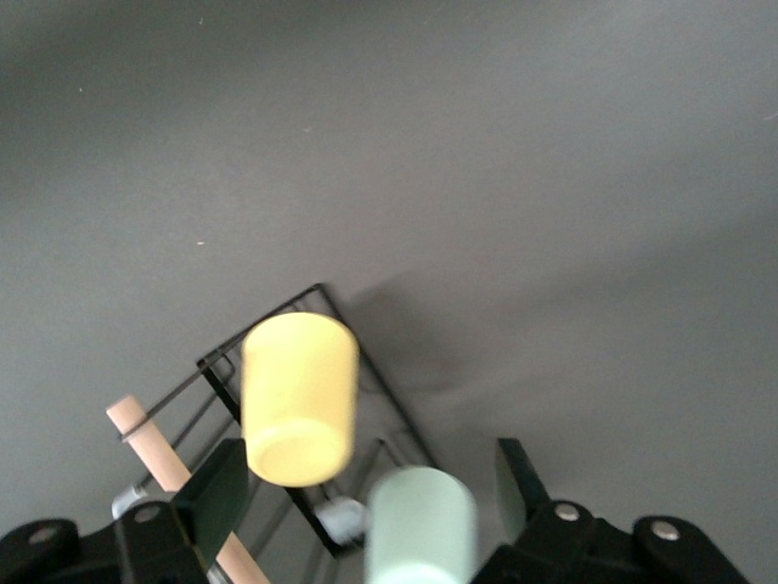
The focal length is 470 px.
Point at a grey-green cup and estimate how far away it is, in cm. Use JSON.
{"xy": [419, 527], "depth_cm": 29.1}
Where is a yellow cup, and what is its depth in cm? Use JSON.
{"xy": [300, 394], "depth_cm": 25.0}
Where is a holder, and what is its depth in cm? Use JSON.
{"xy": [319, 296], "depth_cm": 39.2}
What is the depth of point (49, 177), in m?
0.389
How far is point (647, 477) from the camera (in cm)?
40.6
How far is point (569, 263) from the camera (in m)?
0.369
